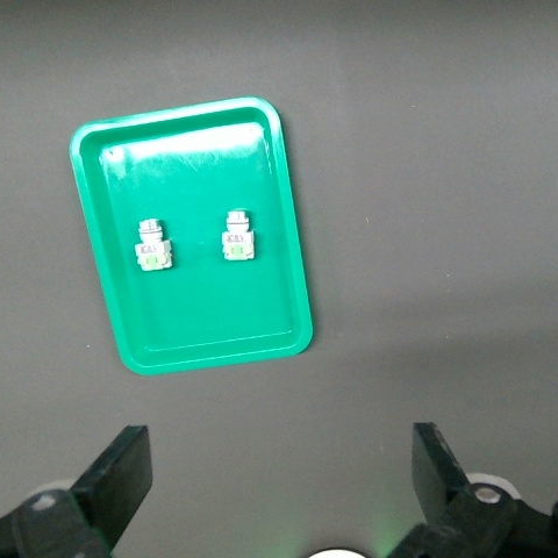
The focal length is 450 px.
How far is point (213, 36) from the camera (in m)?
0.548
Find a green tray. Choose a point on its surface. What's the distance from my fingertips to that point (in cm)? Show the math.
Where the fingertips would meet: at (283, 454), depth ≈ 16.4 cm
Green tray: at (187, 165), depth ≈ 58.0 cm
Forward = object depth - fingertip depth = 58.0 - 16.4 = 41.6 cm
Right of the fingertips ≈ -14.9 cm
Down from the fingertips ≈ -21.5 cm
Distance = √(forward² + right² + down²) = √(41.6² + (-14.9)² + (-21.5)²) = 49.1 cm
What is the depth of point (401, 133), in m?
0.569
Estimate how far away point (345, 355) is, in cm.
63.1
